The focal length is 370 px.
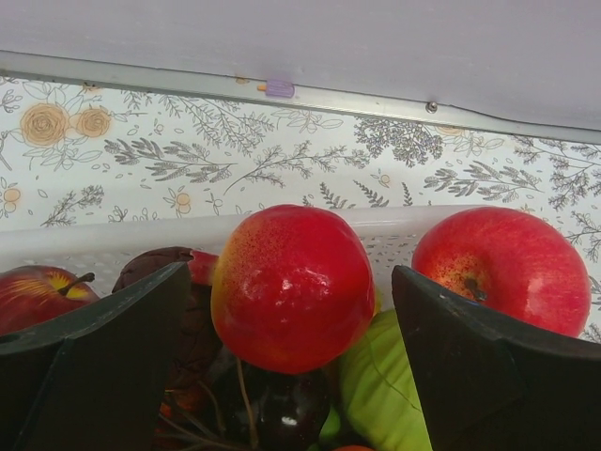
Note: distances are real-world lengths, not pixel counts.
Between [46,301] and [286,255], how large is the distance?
120 mm

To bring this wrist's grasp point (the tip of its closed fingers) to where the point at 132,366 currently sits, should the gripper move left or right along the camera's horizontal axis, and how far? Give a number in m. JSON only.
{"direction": "left", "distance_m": 0.042}

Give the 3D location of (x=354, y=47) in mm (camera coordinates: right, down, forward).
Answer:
(49, -146, 295)

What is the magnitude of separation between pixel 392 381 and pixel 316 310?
81 millimetres

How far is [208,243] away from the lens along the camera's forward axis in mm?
196

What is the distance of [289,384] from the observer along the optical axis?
0.207 meters

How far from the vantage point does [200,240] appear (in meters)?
0.194

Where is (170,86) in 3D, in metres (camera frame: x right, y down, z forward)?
(-0.112, -0.129, 0.334)

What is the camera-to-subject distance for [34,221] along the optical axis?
0.296 meters

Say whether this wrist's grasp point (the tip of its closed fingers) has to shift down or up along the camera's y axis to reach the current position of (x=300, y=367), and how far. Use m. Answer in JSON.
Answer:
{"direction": "down", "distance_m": 0.039}

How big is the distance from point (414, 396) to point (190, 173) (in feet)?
0.773

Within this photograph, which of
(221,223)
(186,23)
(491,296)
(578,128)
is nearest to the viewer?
(491,296)

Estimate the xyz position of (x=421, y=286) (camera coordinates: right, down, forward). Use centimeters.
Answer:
(4.1, 1.8, 11.8)

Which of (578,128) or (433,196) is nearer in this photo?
(433,196)

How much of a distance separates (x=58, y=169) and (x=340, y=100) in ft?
0.835

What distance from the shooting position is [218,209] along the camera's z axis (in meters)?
0.309

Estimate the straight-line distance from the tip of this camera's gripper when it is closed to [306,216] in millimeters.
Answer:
26

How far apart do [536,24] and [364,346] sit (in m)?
0.250

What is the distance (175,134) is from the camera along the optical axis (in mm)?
317

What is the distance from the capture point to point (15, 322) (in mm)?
161

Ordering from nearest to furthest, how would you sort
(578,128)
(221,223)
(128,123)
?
(221,223) → (128,123) → (578,128)

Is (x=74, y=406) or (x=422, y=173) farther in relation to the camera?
(x=422, y=173)

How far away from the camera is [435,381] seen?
0.106 metres

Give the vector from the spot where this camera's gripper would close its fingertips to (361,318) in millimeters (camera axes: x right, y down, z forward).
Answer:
(29, 19, 3)

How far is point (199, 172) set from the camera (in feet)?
1.024

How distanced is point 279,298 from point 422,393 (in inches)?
2.27

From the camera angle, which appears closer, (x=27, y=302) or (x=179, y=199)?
(x=27, y=302)
